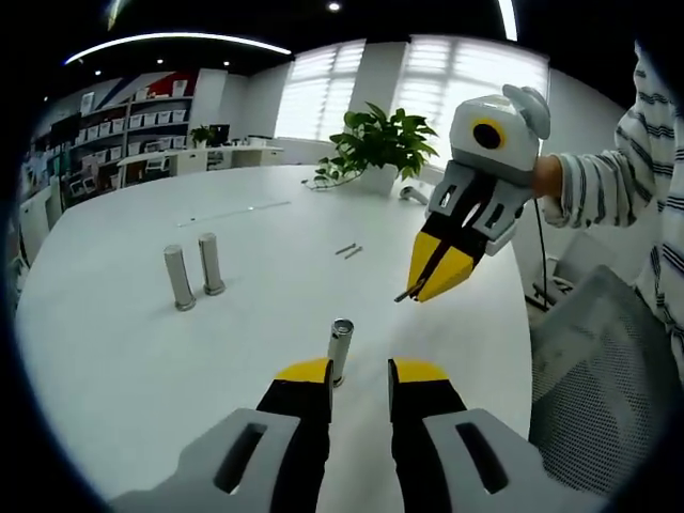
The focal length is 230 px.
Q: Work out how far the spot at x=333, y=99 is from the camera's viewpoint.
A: 274.3 cm
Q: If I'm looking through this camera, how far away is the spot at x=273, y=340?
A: 18.4 cm
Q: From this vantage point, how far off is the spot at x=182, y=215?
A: 36.6 cm
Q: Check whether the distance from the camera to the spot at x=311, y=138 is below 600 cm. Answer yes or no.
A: yes
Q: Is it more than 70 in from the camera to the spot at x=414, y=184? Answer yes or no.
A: no
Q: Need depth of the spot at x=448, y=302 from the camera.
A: 29.4 cm
